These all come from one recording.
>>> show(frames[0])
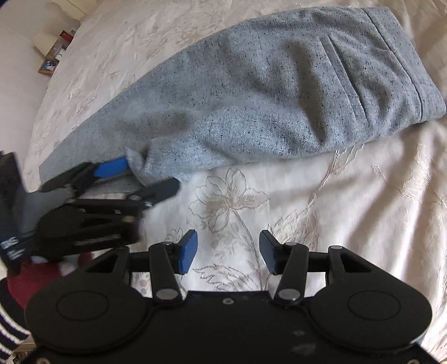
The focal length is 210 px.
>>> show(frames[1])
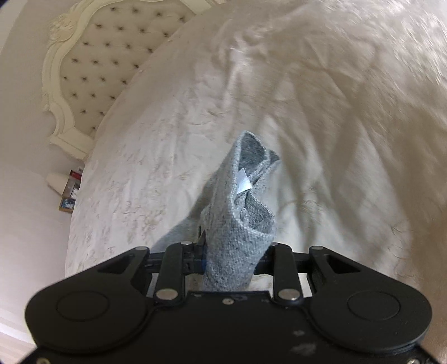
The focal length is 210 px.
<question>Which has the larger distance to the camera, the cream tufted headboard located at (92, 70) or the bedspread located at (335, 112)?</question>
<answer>The cream tufted headboard</answer>
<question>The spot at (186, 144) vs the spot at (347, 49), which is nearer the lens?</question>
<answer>The spot at (347, 49)</answer>
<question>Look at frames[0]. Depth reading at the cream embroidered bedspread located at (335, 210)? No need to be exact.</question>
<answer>About 171 millimetres</answer>
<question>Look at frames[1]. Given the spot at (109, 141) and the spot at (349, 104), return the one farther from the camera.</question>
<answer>The spot at (109, 141)</answer>
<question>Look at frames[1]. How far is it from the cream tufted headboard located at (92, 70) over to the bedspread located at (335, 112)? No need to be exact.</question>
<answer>About 1612 millimetres</answer>
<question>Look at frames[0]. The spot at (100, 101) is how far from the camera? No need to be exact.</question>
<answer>About 350 millimetres</answer>
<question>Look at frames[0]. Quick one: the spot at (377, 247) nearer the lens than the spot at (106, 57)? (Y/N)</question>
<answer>Y</answer>
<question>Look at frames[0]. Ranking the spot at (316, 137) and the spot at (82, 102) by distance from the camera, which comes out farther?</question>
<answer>The spot at (82, 102)</answer>
